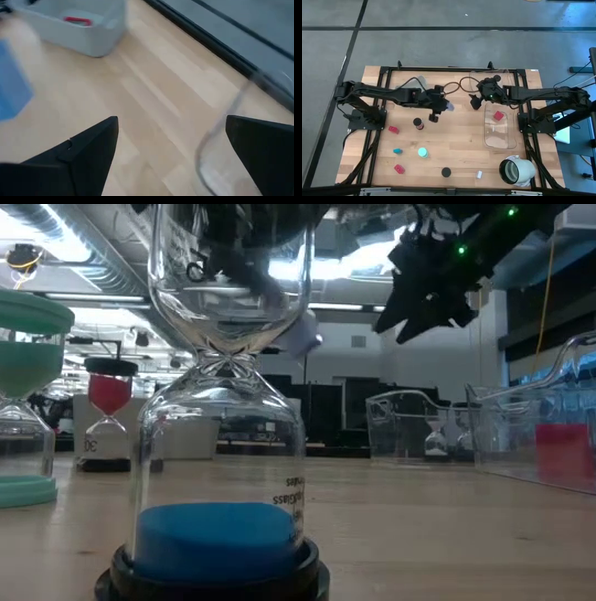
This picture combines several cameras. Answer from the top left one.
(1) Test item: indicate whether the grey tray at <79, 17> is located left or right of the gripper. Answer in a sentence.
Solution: Relative to the gripper, the grey tray at <79, 17> is on the left.
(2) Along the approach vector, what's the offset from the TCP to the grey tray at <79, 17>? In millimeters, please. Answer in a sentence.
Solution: The approach depth from the fingertips to the grey tray at <79, 17> is about 386 mm.
